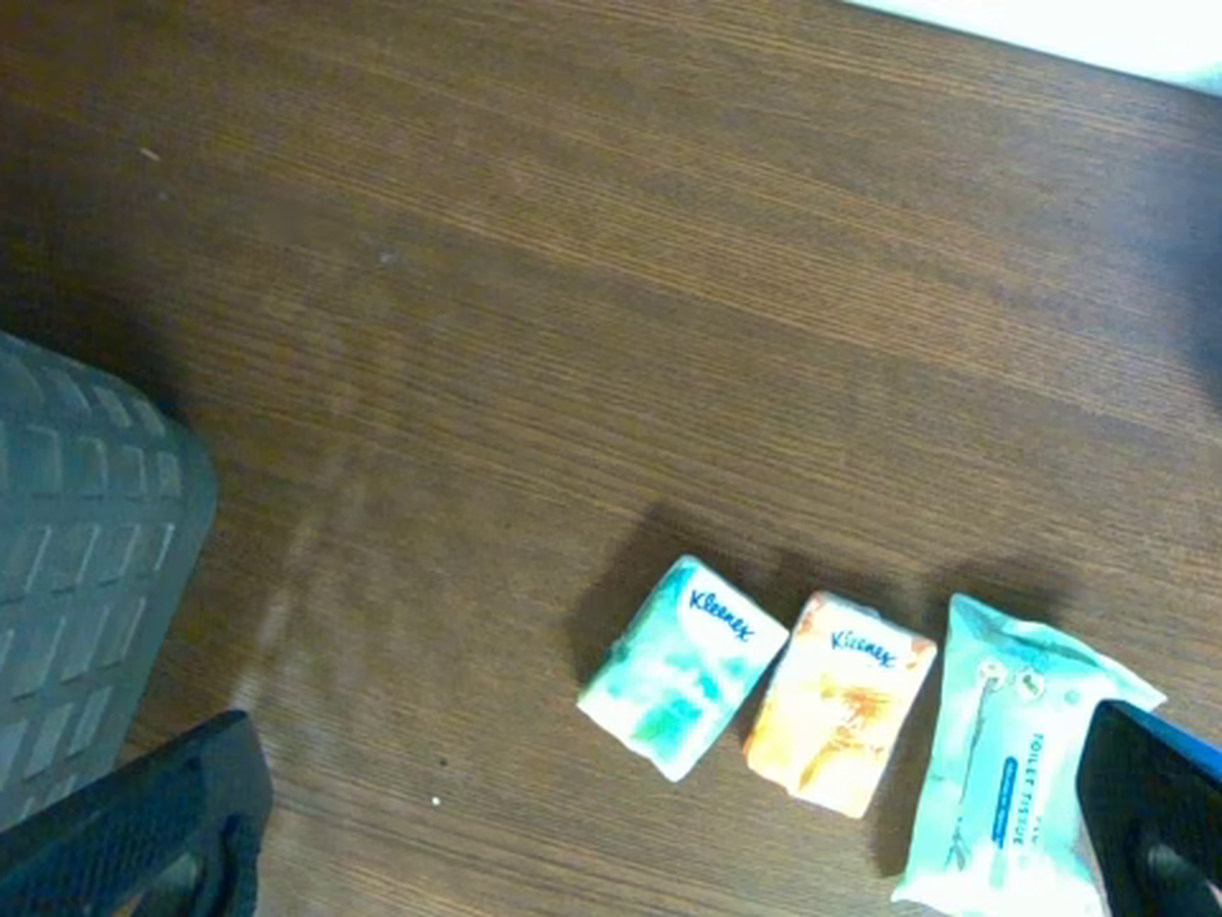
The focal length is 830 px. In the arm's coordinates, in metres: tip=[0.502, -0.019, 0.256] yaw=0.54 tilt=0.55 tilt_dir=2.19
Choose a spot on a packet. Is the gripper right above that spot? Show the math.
Packet: pixel (696, 648)
Where the gripper would land: (702, 601)
Offset right in the picture ~ -0.002 m
Offset up in the picture ~ -0.019 m
Picture right, in the arm's axes = (cos(yaw), sin(yaw)) = (cos(0.54), sin(0.54)) = (0.858, 0.514)
Picture up, in the arm's axes = (-sin(yaw), cos(yaw)) = (-0.514, 0.858)
Move = offset right * picture right + offset up * picture up = -0.002 * (0.858, 0.514) + (-0.019) * (-0.514, 0.858) = (0.008, -0.017) m
New position = tip + move = (0.502, -0.019) + (0.008, -0.017) = (0.510, -0.036) m
Distance to move = sqrt(0.008**2 + (-0.017)**2) = 0.019 m
Lined up (within 0.02 m)? 0.019 < 0.02, so yes
